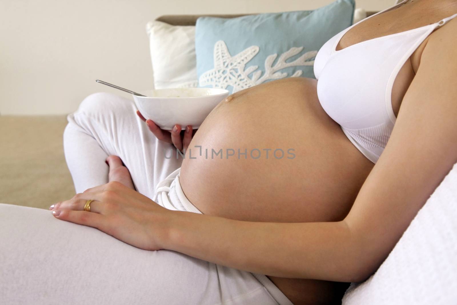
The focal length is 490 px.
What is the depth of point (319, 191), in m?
0.63
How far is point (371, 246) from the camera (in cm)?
55.2
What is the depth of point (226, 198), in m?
0.67
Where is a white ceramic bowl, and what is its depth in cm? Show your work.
Location: (179, 105)
Endpoints: (138, 109), (227, 95)
Size in the image = √((227 − 138)² + (109 − 95)²) = 90 px
Actual size ≈ 15.5 cm
Distance from the camera = focal length × actual size / size in the image = 490 × 15.5 / 90 = 84.4 cm
